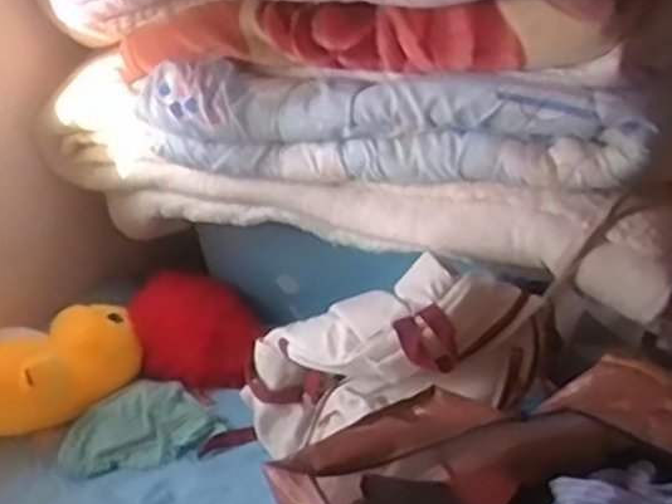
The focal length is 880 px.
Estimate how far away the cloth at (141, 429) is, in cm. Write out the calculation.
Endpoints: (61, 470), (199, 399)
Physical size ~ 22.9 cm
Size in the image = sqrt((199 - 61)**2 + (470 - 399)**2) = 155 px
Distance = focal length * physical size / size in the image = 880 * 22.9 / 155 = 130.0 cm
